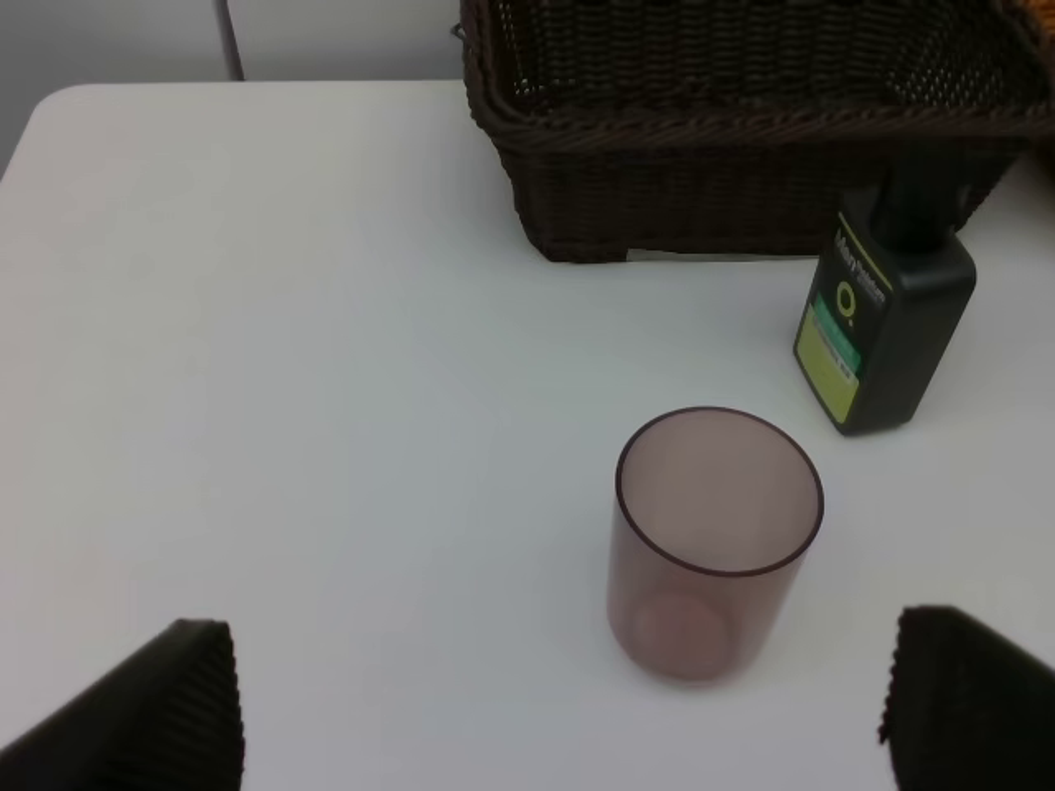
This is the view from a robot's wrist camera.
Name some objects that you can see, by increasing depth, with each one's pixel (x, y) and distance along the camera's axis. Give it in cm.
- translucent pink cup: [717, 511]; 38.5 cm
- black bottle: [894, 280]; 39.2 cm
- dark brown wicker basket: [615, 127]; 44.8 cm

